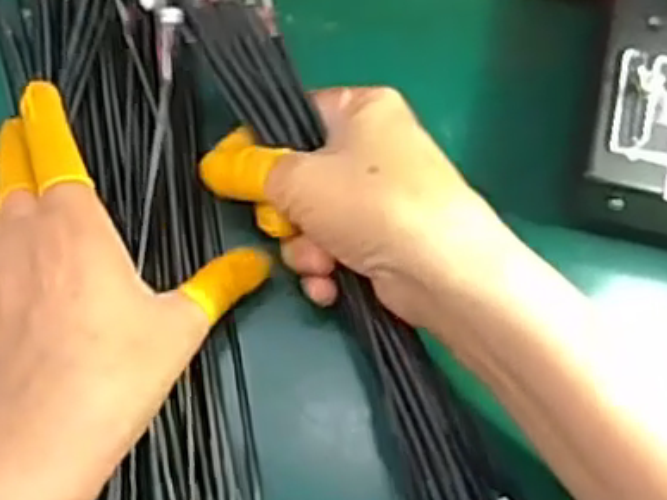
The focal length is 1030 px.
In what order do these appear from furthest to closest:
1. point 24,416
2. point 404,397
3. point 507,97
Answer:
1. point 507,97
2. point 404,397
3. point 24,416

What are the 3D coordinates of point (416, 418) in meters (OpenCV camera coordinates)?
(0.030, 0.061, 0.378)

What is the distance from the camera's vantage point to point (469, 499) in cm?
37.6

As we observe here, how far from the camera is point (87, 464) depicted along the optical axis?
13.01 inches

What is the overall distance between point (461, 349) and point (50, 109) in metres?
0.179

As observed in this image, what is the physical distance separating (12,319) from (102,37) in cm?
13.2

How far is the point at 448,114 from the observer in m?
0.446

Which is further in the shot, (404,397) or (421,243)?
(404,397)

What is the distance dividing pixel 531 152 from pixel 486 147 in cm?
1.8

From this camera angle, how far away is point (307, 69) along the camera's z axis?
0.458 meters

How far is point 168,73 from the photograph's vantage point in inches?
15.96

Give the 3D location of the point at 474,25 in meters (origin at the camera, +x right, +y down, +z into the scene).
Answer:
(0.062, -0.099, 0.456)

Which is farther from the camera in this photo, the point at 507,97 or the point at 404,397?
the point at 507,97

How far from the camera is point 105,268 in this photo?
0.356 metres

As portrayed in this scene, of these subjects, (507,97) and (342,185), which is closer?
(342,185)

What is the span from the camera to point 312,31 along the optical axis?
46.0cm

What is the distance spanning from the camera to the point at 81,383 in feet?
1.102

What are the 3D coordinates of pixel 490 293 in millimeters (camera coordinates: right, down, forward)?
(50, 14, 334)

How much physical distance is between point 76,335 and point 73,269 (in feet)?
0.078

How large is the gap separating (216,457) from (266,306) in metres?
0.070

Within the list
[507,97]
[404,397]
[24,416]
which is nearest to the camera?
[24,416]

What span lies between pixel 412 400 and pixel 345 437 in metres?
0.056

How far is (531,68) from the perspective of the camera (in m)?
0.444
